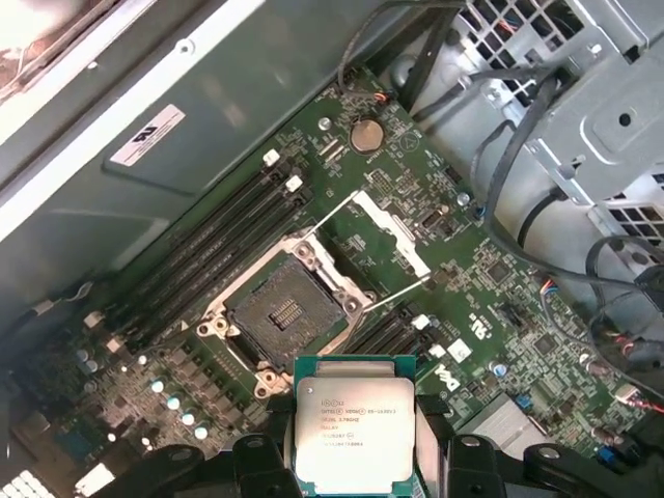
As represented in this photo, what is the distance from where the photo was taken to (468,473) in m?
0.092

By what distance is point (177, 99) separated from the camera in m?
0.146

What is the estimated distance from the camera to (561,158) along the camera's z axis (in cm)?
18.5

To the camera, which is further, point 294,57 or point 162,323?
point 162,323

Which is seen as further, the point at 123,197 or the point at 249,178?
the point at 249,178

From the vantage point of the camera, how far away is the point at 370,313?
272mm

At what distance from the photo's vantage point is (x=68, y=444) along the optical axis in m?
0.263

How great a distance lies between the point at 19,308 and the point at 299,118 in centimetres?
18.8

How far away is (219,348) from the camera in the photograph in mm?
271

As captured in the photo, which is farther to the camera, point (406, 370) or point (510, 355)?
point (510, 355)

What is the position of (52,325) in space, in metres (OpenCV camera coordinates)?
(-0.175, 0.045, 0.254)

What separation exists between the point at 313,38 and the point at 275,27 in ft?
0.136

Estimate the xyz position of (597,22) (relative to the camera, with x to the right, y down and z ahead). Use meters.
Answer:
(0.124, -0.108, 0.189)

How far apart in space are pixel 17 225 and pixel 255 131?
0.485 ft

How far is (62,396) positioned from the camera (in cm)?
27.1

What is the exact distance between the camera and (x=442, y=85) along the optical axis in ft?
0.924

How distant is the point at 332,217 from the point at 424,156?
0.237 ft

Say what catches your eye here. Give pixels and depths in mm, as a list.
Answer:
- dark open socket (279, 311): 269 mm
- cpu (353, 429): 144 mm
